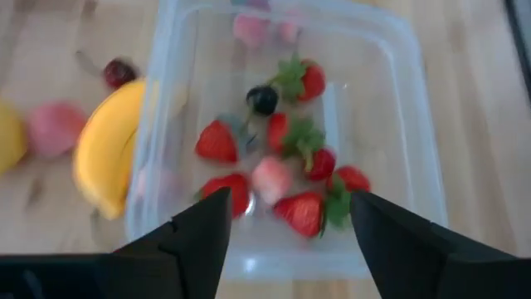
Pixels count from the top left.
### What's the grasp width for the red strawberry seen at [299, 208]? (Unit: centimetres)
Approximately 2.8 centimetres.

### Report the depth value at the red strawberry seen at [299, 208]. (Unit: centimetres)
Approximately 17.6 centimetres.

